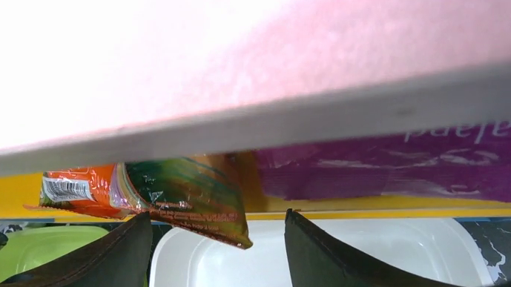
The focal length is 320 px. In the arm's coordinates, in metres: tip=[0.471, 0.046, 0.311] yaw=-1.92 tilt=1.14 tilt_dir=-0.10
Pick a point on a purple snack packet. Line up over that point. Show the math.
Purple snack packet: at (469, 161)
Where the gripper would land: (217, 218)
Error right in the image: about 0.092 m
Error up in the image: about 0.010 m
Image right, in the arm's axes = (cos(yaw), sin(yaw)) = (cos(-1.92), sin(-1.92)) = (-0.342, -0.940)
Image up, in the arm's axes = (-sin(yaw), cos(yaw)) = (0.940, -0.342)
Move = error right * image right + error up * image up = 0.092 * (-0.342, -0.940) + 0.010 * (0.940, -0.342) = (-0.022, -0.090) m
Goal = tip + move = (0.471, 0.046) + (-0.022, -0.090) = (0.449, -0.044) m
Distance to move = sqrt((-0.022)^2 + (-0.090)^2) = 0.093 m
Lined up before the move (within 0.02 m)? 0.093 >= 0.02, so no
